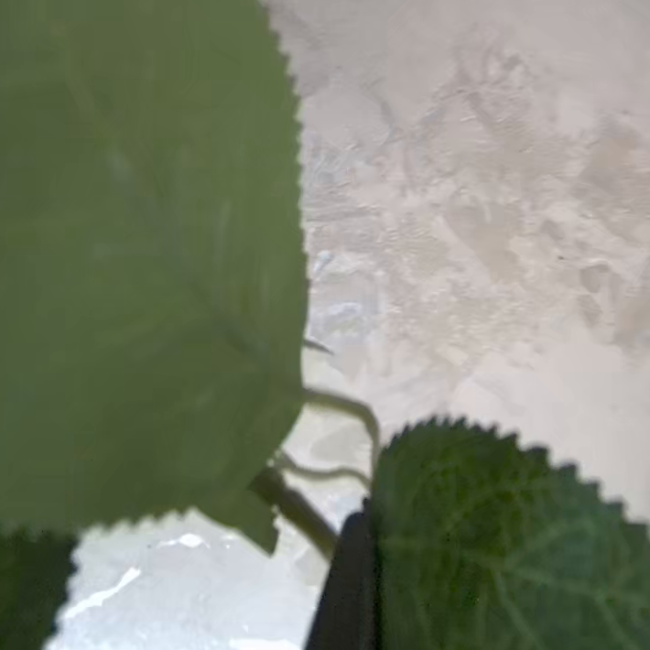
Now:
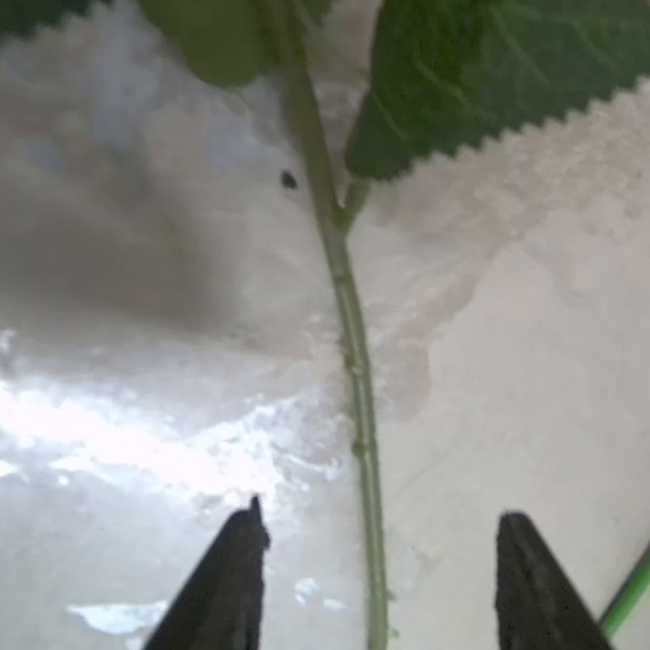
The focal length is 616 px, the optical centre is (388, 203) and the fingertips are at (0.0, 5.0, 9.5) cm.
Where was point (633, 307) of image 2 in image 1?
[559, 412]
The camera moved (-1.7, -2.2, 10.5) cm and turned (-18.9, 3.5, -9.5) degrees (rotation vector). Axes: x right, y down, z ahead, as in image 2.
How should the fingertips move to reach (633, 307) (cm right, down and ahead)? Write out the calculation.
Match in image 1: (559, 412)
Lens distortion: small
Without the rotation = (559, 412) rotated by (18.9, -3.5, 9.5) degrees = (492, 221)
Disparity in x = 492 - 633 = -141 px
Pixels from centre = 492 - 388 = 104 px
Depth = (focal length × move right - pixels from centre × move ahead) / disparity = (616 × (-1.7) - 104 × 10.5) / (-141) = (-1047.2 - 1092) / (-141) = -2139.2 / (-141) = 15.2 cm
Right of the camera ≈ 6.1 cm
Down from the camera ≈ 2.4 cm
Offset = (right, down, depth) - fingertips = (6.1, 2.4, 15.2) - (0.0, 5.0, 9.5) = (6.1, -2.6, 5.7) cm
Would the fingertips close on that exact spot? no
